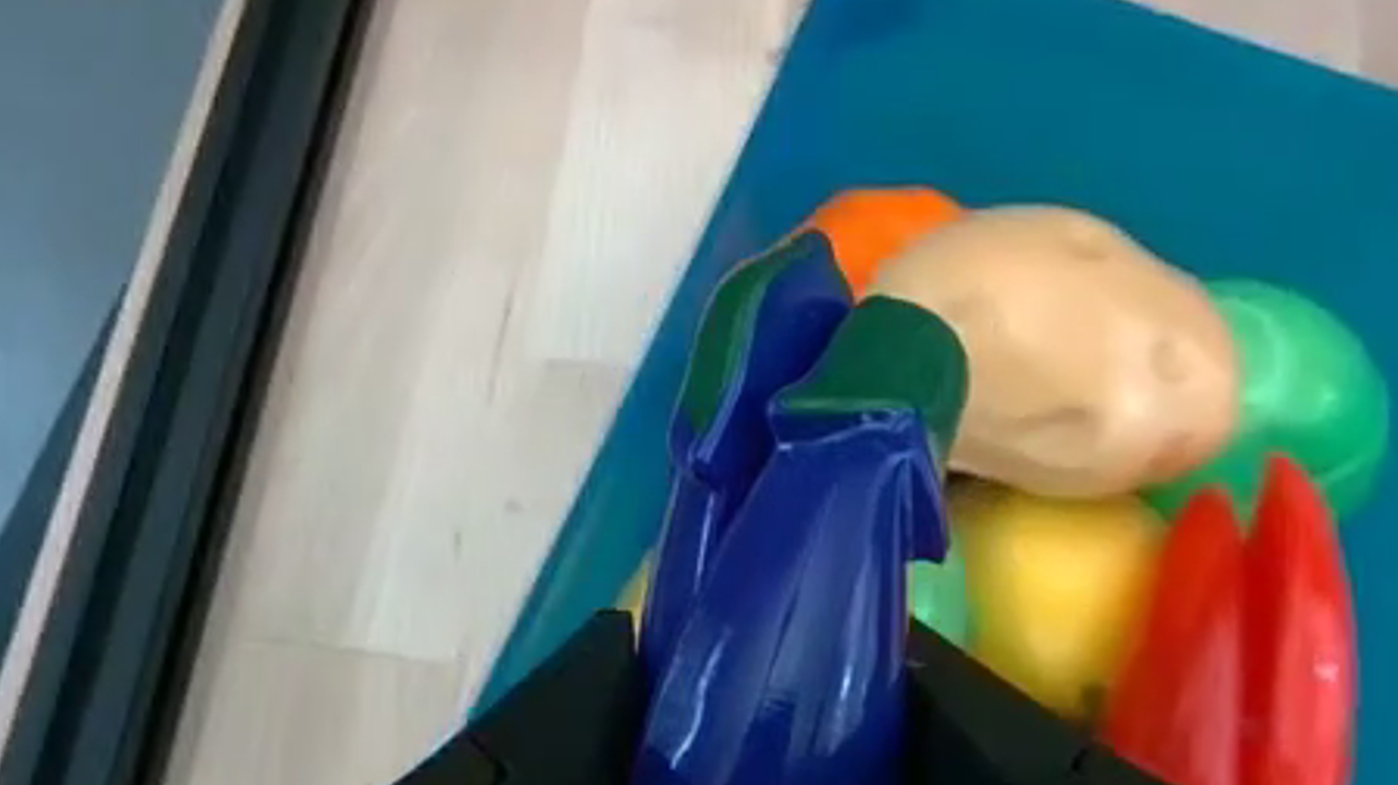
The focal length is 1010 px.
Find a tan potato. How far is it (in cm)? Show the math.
Location: (1088, 325)
Edges: (1008, 207), (1129, 490)
Size in pixels = sqrt((1129 - 1008)^2 + (490 - 207)^2) = 308 px
Physical size ≈ 4.4 cm
Distance from the camera = focal length * physical size / size in pixels = 1010 * 4.4 / 308 = 14.4 cm
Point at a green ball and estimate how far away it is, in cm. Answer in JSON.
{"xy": [1315, 390], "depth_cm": 15.8}
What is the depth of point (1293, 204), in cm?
17.2
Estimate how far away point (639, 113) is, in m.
0.229
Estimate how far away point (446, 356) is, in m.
0.209
